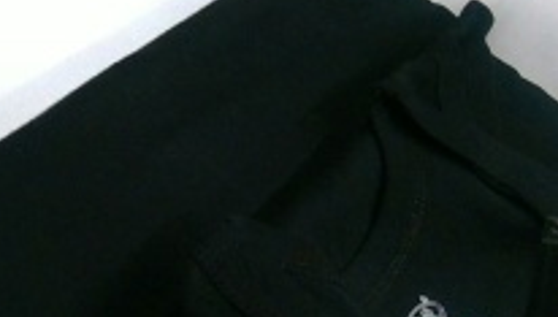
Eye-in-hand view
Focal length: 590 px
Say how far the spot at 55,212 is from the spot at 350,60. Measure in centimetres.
approx. 16.1 cm
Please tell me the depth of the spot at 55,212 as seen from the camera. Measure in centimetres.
approx. 17.9 cm
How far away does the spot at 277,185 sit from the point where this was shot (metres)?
approx. 0.226 m
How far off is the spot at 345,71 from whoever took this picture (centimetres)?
approx. 28.0 cm
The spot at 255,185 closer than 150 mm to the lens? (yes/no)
no
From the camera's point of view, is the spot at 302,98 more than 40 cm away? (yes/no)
no
